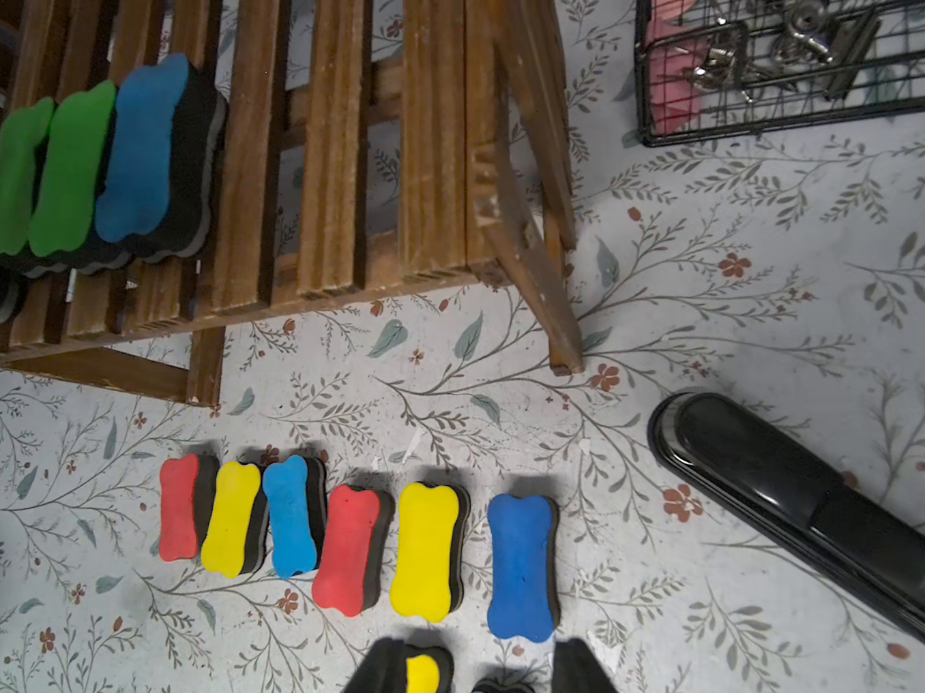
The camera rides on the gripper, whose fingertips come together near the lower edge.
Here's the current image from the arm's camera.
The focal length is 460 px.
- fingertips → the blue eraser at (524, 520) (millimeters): 156
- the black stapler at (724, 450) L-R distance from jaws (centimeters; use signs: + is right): 10
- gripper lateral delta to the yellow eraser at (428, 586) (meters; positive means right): -0.03
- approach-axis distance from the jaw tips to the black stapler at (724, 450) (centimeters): 10
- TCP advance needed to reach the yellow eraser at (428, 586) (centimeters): 13
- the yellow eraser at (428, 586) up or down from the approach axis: down
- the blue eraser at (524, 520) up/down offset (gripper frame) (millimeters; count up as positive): -78
